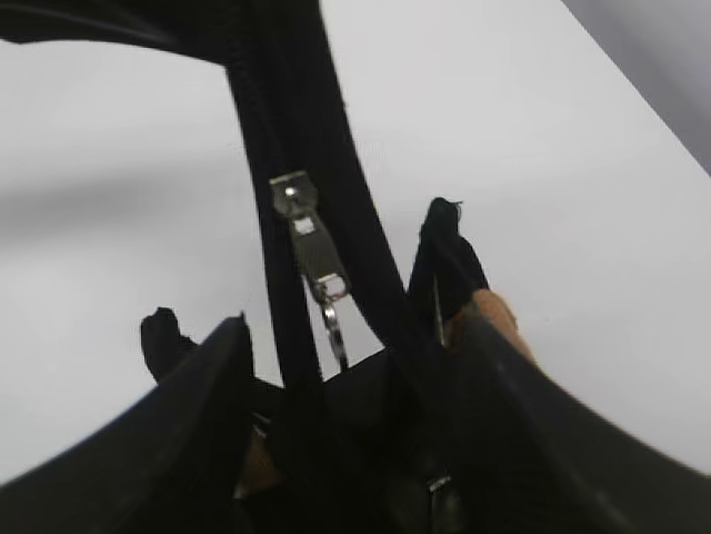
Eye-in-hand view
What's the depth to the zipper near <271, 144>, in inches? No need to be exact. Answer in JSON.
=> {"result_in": 5}
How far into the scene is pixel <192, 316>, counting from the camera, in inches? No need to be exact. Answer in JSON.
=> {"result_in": 15}
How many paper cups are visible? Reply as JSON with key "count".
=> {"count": 0}
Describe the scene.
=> A black fabric-like strip with a silvery metal pull on it runs down from the top of the view toward dark, blurry shapes at the bottom. Some brownish patches show among the dark shapes. The background is a plain pale surface, with a greyer area in the upper right corner.
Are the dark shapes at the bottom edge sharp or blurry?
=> Blurry, out of focus
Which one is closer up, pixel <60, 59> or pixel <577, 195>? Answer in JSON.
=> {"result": "pixel <577, 195>"}
